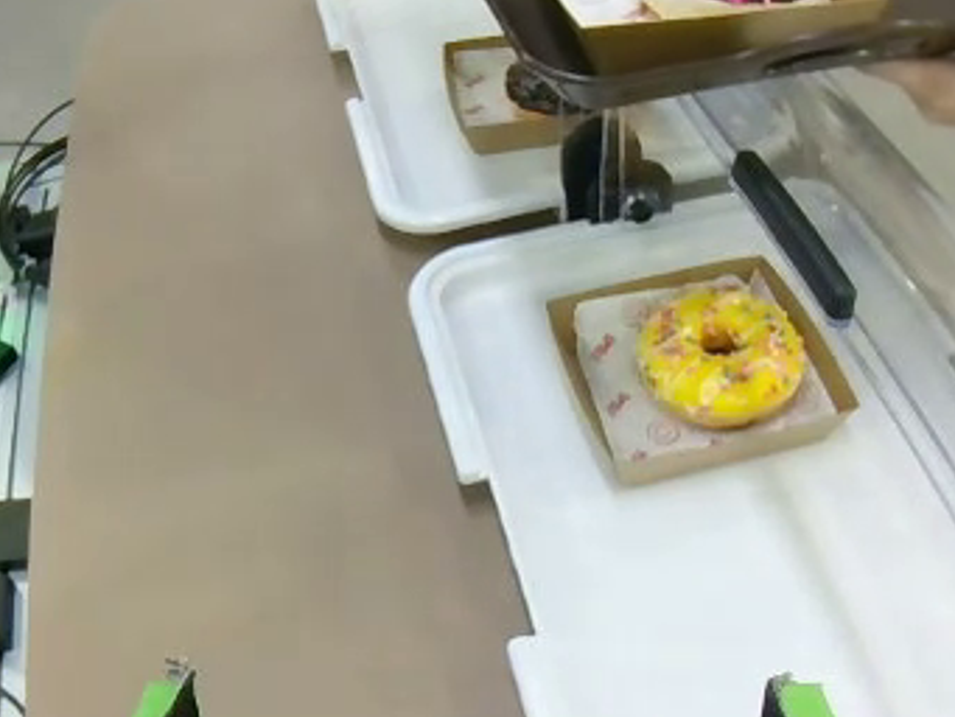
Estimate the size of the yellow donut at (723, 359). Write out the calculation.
True span ≈ 9.6 cm
Edge pixels: (637, 358), (805, 358)
Apparent span = 805 − 637 = 168 px
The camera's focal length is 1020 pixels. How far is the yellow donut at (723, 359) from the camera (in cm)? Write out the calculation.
Distance = focal length × true span / apparent span = 1020 × 9.6 / 168 = 58.3 cm
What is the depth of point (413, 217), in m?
0.683
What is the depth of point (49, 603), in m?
0.549
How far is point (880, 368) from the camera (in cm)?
33.2
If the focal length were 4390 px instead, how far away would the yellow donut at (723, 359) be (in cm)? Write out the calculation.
Distance = focal length × true span / apparent span = 4390 × 9.6 / 168 = 250.9 cm
